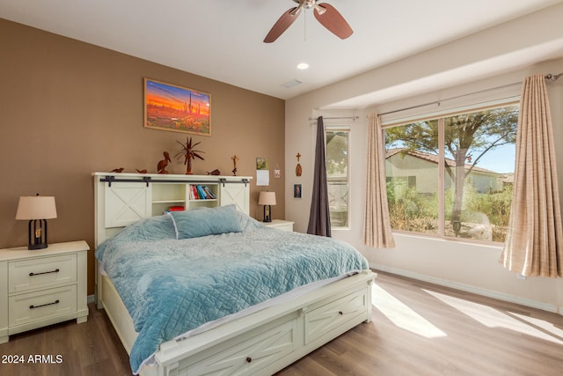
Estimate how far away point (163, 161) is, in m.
3.422
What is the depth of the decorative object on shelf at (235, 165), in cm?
425.4
